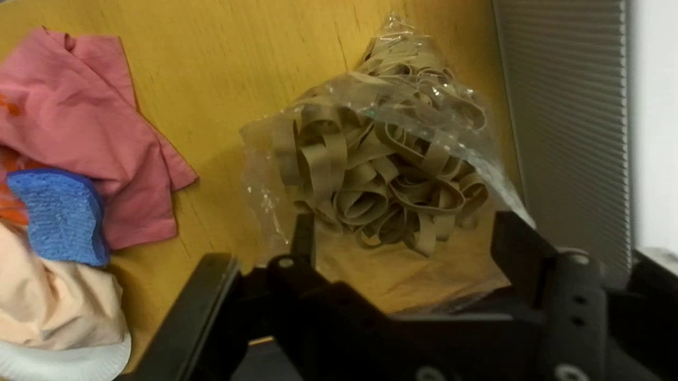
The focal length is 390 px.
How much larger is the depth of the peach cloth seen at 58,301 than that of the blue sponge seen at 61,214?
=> 5.3 centimeters
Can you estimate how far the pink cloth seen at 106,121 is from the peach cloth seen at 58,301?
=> 20.0 centimeters
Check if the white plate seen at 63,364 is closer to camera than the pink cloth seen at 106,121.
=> no
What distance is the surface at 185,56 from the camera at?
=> 36.3 centimeters
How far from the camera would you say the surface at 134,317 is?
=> 49.7 centimeters
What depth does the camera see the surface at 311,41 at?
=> 35.9 centimeters
